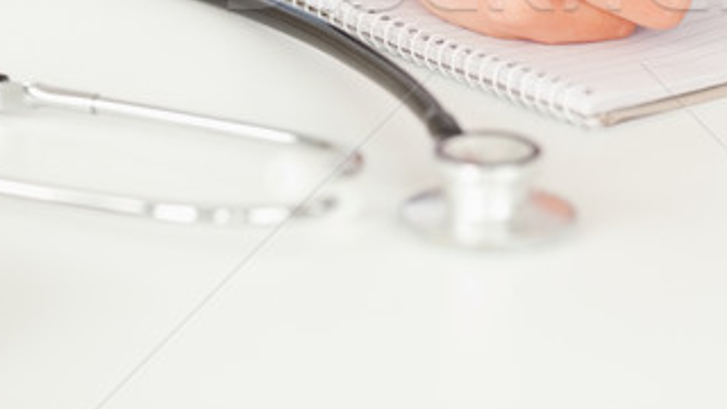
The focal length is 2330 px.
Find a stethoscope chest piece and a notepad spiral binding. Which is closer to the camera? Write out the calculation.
Stethoscope chest piece: pixel (487, 196), depth ≈ 55.1 cm
Notepad spiral binding: pixel (430, 48), depth ≈ 64.9 cm
Compare the depths: 55.1 < 64.9
Answer: stethoscope chest piece
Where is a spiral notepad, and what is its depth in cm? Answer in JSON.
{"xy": [580, 67], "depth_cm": 64.2}
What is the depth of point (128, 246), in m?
0.546
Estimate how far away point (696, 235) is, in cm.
56.1
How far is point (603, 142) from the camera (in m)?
0.607
